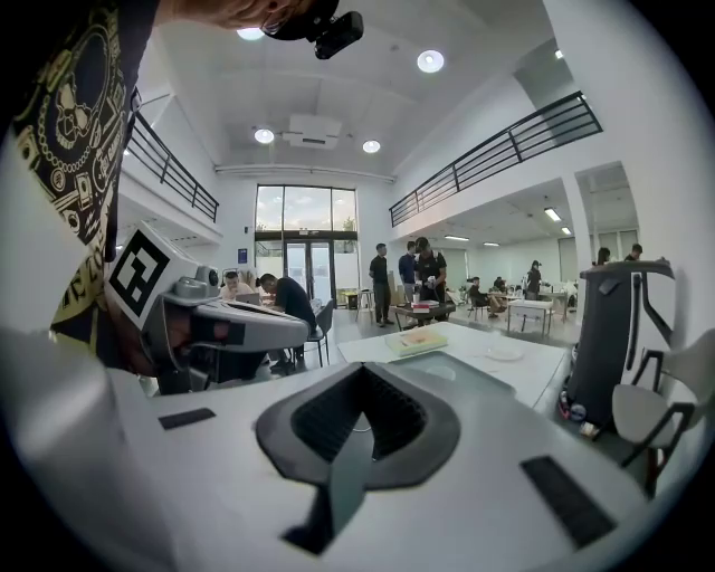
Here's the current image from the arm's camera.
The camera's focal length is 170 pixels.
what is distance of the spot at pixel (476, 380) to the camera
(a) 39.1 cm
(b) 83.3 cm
(a)
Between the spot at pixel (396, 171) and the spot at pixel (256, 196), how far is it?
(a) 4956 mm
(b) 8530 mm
(a)
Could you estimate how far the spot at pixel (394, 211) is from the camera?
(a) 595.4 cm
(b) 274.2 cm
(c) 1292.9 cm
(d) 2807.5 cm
(a)
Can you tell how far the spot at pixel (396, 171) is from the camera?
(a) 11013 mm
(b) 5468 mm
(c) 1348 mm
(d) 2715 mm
(b)
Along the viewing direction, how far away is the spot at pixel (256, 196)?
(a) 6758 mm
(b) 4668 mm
(b)
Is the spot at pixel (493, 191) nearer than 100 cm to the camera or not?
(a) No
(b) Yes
(a)
